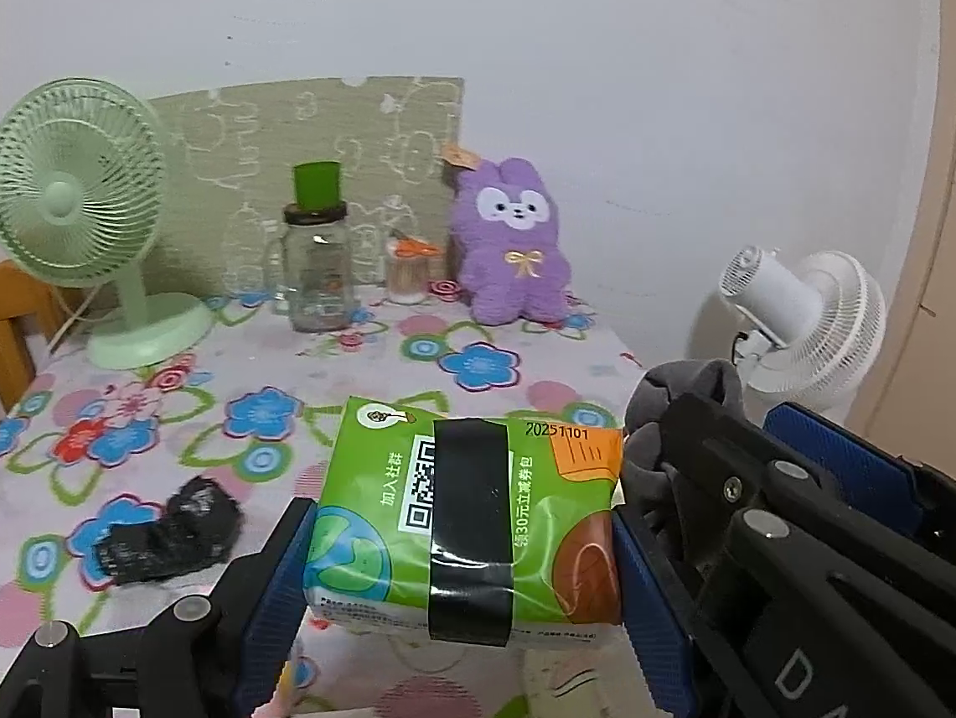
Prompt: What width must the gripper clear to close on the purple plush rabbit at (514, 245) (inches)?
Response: It measures about 4.6 in.

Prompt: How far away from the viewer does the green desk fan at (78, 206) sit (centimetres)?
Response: Its depth is about 35.4 cm.

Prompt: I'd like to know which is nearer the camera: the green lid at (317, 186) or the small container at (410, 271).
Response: The green lid sits closer.

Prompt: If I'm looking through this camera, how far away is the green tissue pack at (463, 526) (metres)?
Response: It's roughly 0.105 m from the lens.

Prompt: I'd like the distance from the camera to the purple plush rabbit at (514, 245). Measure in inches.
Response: 22.9 in, roughly.

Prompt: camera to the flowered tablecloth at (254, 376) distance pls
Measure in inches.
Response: 19.3 in or so.

